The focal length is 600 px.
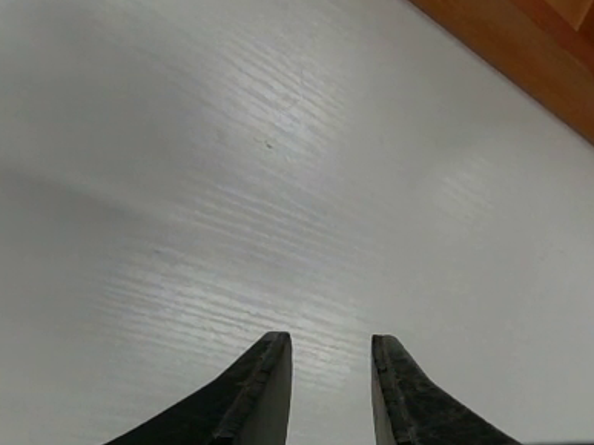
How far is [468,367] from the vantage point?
0.259 meters

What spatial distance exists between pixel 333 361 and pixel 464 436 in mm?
155

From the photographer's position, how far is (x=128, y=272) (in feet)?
0.628

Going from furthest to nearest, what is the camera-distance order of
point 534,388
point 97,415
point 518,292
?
point 534,388 → point 518,292 → point 97,415

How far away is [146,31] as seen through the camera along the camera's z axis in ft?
0.575

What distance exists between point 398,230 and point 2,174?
130mm

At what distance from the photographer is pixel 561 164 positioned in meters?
0.246

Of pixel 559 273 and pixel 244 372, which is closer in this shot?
pixel 244 372

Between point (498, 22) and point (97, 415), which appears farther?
point (97, 415)

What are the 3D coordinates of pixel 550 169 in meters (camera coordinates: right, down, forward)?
(0.105, -0.022, 0.244)

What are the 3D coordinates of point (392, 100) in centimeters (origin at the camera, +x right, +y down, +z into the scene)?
(3.3, -4.2, 20.9)

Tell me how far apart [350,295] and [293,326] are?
24 millimetres

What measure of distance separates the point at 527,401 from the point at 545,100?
147 mm

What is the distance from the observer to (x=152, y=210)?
0.621 ft

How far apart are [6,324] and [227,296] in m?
0.067

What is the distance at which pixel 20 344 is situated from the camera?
7.30 inches

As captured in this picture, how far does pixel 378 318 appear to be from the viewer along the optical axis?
0.764ft

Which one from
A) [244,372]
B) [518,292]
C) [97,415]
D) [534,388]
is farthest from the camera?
[534,388]

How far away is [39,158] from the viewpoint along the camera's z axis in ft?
0.572

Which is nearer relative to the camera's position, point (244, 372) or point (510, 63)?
point (244, 372)

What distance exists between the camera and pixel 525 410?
28.2 centimetres

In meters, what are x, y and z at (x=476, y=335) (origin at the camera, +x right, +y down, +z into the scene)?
(0.079, 0.050, 0.255)

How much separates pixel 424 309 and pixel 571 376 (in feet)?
0.358
